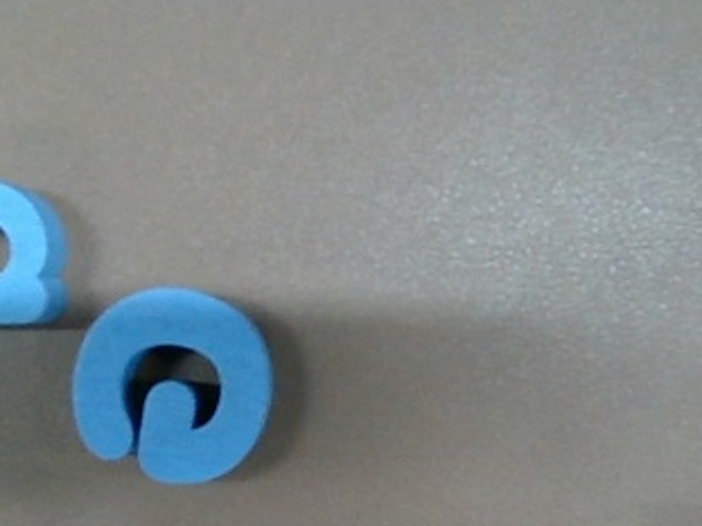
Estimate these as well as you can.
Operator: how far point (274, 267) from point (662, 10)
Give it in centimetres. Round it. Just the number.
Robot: 8
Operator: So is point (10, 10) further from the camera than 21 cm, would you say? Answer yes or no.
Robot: no
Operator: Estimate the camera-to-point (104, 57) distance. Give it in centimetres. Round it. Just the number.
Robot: 15
